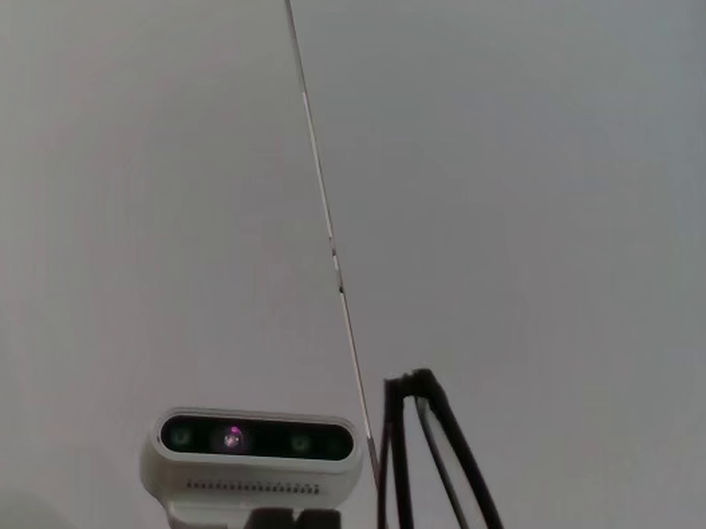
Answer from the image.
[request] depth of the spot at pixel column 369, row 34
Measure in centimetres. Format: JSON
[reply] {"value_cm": 78}
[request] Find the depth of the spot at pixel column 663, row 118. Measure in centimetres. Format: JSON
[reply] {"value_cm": 79}
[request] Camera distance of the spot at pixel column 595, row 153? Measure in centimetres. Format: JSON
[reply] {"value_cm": 79}
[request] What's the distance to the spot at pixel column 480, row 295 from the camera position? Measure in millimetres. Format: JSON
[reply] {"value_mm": 778}
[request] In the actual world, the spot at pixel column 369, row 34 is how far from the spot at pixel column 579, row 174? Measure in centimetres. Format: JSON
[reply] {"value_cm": 24}
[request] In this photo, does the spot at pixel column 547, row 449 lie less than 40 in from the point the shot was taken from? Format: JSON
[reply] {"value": true}
